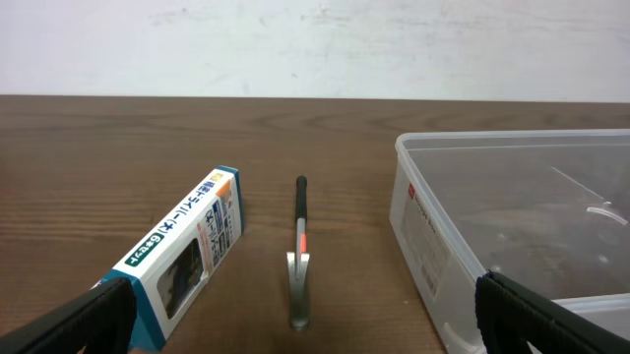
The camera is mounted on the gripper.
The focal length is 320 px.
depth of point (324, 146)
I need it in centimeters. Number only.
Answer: 47.4
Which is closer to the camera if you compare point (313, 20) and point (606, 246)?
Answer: point (606, 246)
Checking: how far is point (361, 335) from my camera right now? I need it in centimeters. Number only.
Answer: 24.9
